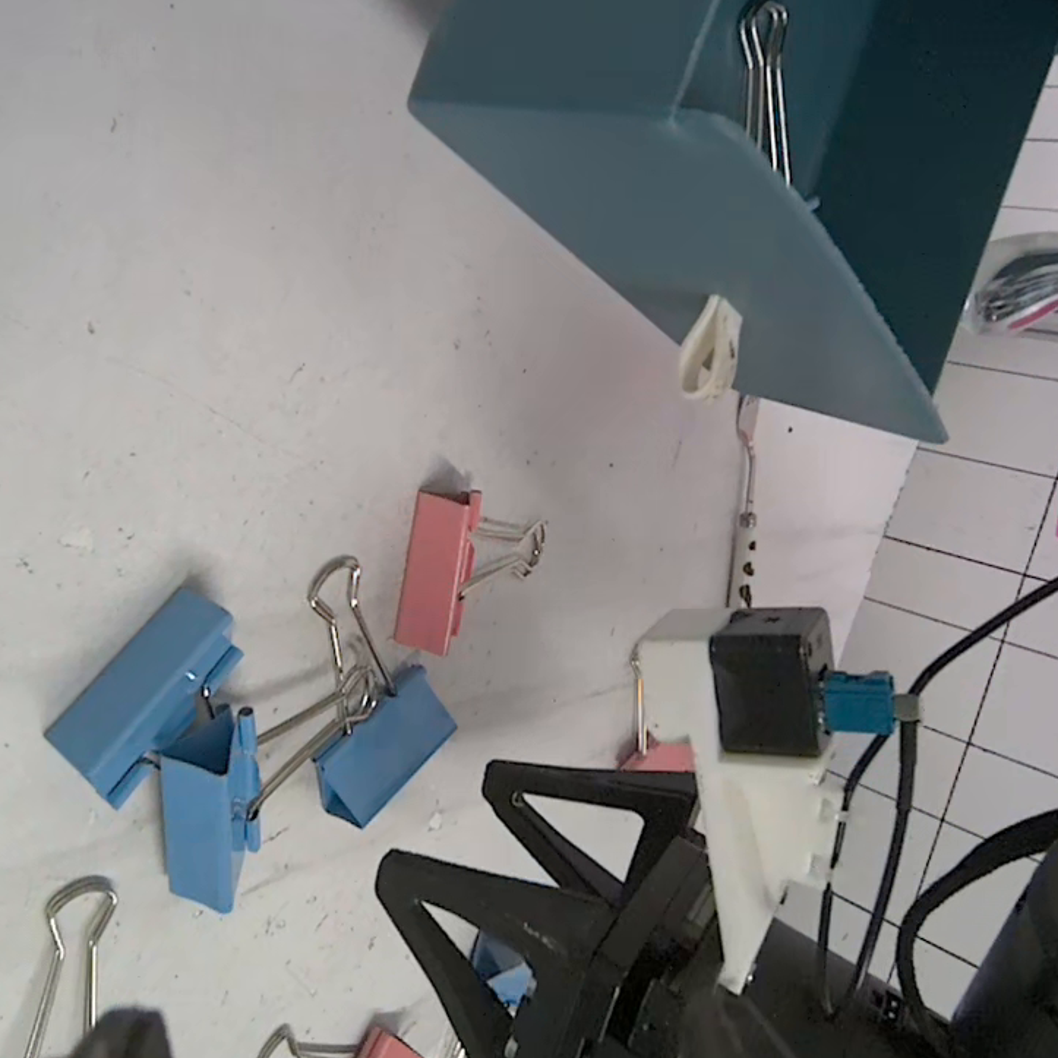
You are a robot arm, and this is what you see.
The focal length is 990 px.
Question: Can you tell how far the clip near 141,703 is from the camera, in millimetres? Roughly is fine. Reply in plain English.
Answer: Along the camera's viewing axis, the clip near 141,703 is 251mm out.

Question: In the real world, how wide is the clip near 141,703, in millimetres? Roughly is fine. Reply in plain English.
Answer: From the image, the width of the clip near 141,703 is estimated at 30mm.

